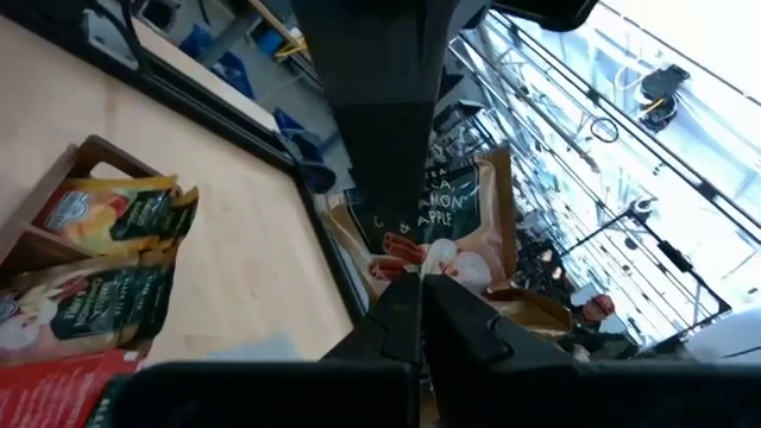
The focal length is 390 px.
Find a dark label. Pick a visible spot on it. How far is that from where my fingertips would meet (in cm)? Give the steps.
Where the fingertips would meet: at (420, 282), depth ~ 10.9 cm
Dark label: at (136, 225), depth ~ 23.9 cm
Forward = object depth - fingertip depth = 23.9 - 10.9 = 13.0 cm
Right of the fingertips ~ -16.5 cm
Down from the fingertips ~ -1.3 cm
Straight-line distance = sqrt(forward**2 + right**2 + down**2) = sqrt(13.0**2 + (-16.5)**2 + (-1.3)**2) = 21.0 cm
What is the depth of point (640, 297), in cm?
351.9
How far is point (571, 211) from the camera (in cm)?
405.2
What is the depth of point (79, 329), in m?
0.17
